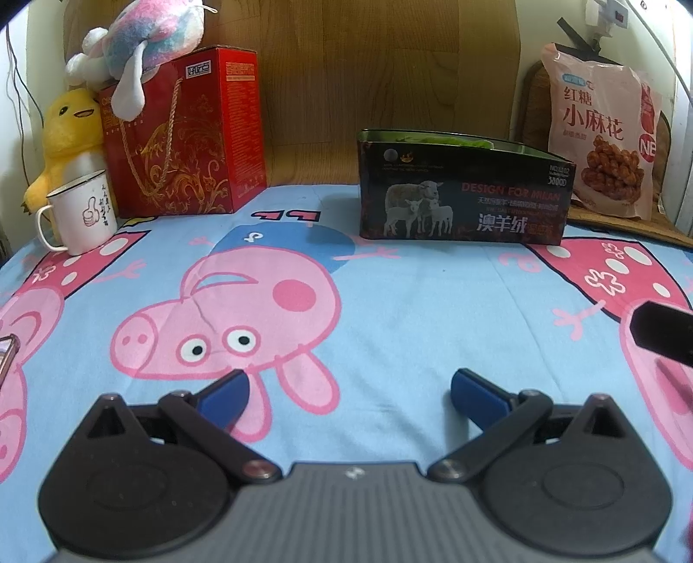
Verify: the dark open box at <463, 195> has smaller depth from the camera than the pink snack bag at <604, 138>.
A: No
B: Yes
B: Yes
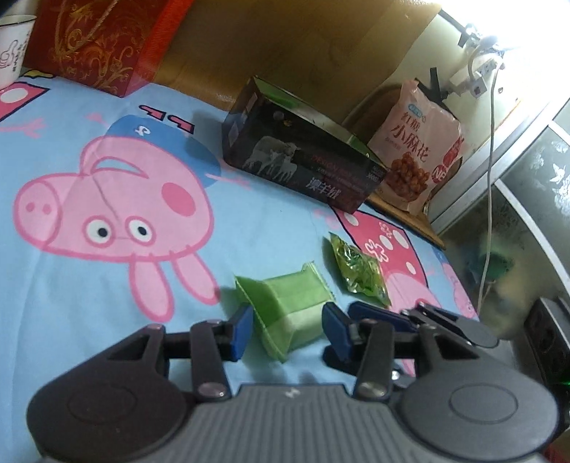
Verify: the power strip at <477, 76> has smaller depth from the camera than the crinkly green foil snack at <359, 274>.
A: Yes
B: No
B: No
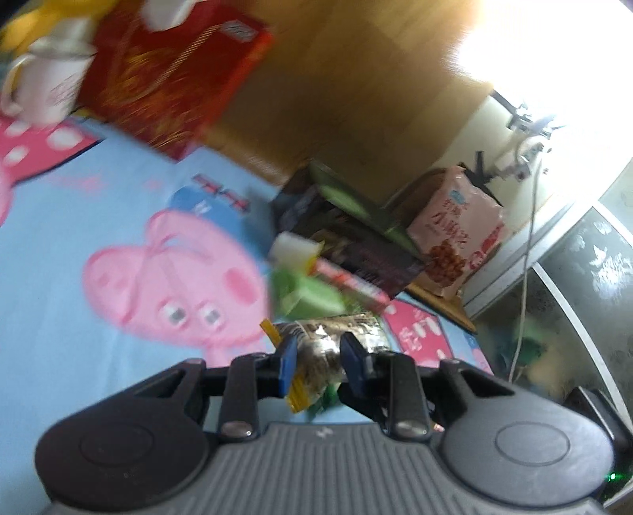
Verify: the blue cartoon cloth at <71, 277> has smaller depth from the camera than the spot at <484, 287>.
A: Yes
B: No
A: Yes
